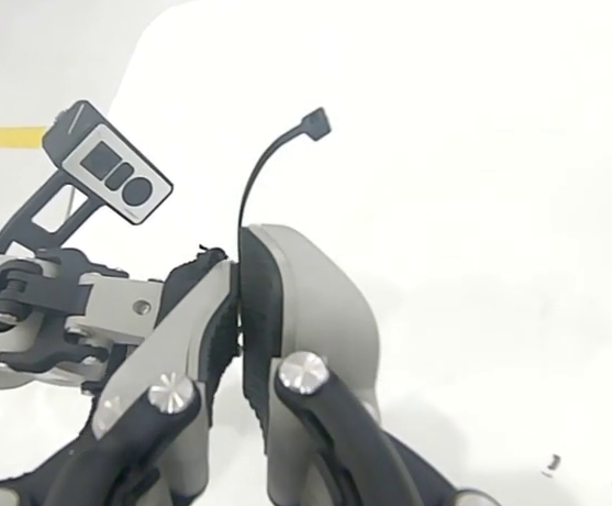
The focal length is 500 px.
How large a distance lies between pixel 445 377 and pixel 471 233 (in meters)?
0.09

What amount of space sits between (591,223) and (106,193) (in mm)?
275

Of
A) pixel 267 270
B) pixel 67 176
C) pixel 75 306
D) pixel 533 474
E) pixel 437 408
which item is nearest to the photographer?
pixel 267 270

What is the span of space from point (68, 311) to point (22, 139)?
221.0 centimetres

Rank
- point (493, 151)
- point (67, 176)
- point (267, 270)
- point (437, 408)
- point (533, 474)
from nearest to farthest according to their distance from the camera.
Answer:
point (267, 270)
point (67, 176)
point (533, 474)
point (437, 408)
point (493, 151)

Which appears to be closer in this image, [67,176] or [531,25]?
[67,176]

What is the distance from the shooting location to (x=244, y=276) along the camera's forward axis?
11.8 centimetres

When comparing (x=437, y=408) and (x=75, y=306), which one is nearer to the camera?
(x=75, y=306)

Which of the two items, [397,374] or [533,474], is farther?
[397,374]

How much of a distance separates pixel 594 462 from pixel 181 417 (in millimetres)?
256

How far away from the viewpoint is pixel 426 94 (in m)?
0.39

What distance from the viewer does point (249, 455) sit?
331 millimetres

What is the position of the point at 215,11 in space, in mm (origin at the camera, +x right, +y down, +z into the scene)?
(-107, -277, 551)

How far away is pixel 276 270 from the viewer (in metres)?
0.11

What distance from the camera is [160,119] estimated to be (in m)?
0.51

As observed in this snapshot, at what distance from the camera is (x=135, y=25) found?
1.90m

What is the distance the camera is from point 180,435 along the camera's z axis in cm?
7.9

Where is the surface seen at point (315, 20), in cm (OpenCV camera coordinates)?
(0.5, -22.3, 47.5)

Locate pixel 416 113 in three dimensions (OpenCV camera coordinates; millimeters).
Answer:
(80, -105, 386)

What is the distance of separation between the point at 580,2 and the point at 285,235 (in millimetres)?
358

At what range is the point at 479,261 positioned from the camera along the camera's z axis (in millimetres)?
324

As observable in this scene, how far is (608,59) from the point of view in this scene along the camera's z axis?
0.34 m

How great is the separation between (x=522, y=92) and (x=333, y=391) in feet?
1.09
